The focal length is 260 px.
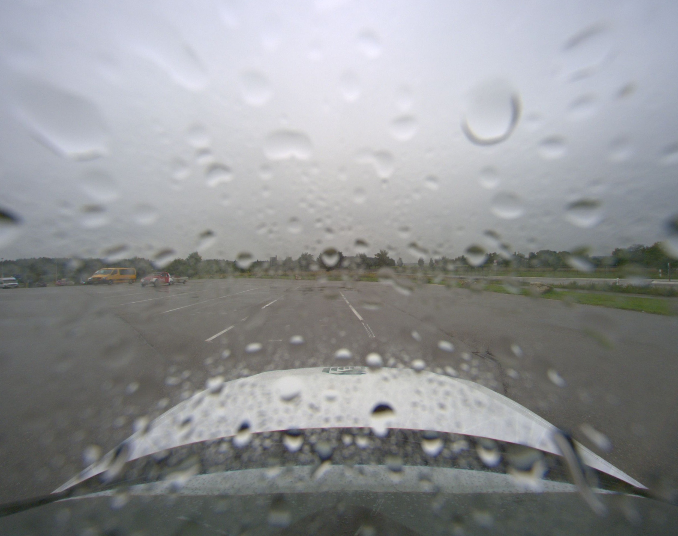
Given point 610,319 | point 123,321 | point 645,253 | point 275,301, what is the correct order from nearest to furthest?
point 610,319 < point 123,321 < point 275,301 < point 645,253

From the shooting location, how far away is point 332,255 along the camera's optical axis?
237ft

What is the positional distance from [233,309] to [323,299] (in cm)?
463

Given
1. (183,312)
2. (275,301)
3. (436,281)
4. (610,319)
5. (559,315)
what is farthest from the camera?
(436,281)

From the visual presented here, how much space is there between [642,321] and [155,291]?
33.8 meters

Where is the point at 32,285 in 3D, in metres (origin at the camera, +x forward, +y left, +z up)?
(71.91, 82.79, -4.71)

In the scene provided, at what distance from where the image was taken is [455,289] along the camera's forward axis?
16.7 meters

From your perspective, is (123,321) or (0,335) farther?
(123,321)

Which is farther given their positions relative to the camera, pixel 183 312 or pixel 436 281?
pixel 436 281

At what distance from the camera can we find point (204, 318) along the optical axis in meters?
8.60

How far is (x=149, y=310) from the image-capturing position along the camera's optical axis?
34.3 feet

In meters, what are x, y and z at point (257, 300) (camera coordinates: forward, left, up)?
(13.78, 4.23, -1.66)

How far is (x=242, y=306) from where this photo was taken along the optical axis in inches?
439

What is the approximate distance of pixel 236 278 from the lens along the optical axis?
5185 cm

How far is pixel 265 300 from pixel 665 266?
4927 centimetres

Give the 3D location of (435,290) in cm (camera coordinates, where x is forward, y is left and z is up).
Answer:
(1682, -617, -140)

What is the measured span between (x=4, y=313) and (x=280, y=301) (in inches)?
404

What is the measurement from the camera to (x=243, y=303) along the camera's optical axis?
12423 millimetres

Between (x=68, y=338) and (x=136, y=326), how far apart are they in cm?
142

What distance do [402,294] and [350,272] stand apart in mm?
28315

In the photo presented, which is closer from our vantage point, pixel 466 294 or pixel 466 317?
pixel 466 317

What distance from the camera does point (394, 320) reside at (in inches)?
301

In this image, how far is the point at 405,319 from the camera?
25.3ft
